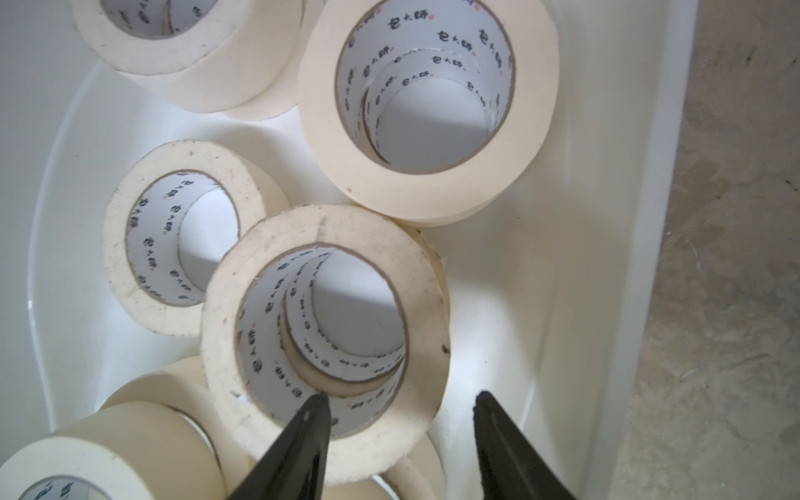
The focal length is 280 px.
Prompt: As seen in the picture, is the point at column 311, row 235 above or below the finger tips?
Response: Above

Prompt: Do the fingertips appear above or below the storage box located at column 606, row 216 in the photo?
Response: Below

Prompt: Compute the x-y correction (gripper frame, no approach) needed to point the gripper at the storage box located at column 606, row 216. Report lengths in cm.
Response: right 8.3 / up 4.8

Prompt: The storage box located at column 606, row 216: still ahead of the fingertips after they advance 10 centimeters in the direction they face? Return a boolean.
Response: False

